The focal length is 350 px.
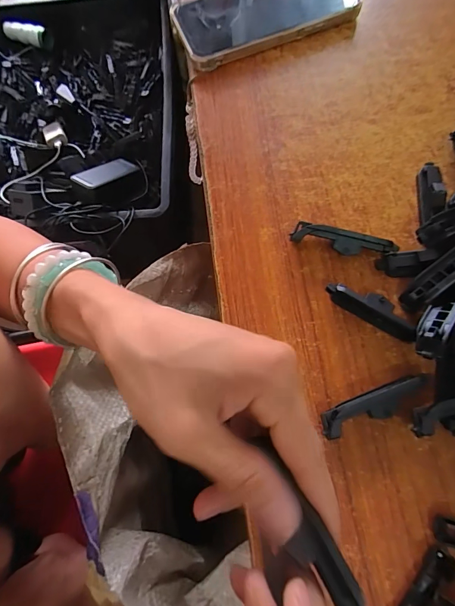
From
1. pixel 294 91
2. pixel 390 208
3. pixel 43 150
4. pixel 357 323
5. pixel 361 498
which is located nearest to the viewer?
pixel 361 498

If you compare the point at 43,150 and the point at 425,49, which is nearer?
the point at 425,49

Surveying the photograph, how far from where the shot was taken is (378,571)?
20.4cm

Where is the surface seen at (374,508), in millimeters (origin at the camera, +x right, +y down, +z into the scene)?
(89, 124, 213)

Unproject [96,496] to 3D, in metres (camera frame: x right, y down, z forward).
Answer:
(-0.085, 0.125, 0.228)

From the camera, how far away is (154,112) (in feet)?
2.433

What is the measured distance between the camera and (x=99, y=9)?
794mm

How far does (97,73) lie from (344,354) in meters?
0.861

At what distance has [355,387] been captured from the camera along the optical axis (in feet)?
0.775

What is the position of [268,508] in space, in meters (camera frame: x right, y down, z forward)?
(0.015, 0.077, 0.132)

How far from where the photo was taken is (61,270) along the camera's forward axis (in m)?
0.197

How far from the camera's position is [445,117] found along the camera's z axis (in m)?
0.302

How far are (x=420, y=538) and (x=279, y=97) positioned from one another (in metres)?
0.346

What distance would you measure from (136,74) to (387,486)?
0.884 m

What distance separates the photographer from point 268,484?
0.433 feet

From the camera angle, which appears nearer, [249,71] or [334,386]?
[334,386]

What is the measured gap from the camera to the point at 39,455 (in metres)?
0.415

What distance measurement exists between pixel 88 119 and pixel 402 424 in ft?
2.650

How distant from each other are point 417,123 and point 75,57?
0.826 m

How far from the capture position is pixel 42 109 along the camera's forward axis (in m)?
0.745

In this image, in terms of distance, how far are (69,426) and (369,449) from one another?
20.0cm

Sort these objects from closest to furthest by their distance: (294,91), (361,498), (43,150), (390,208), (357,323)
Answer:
(361,498) → (357,323) → (390,208) → (294,91) → (43,150)

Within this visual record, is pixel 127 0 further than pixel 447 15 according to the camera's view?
Yes
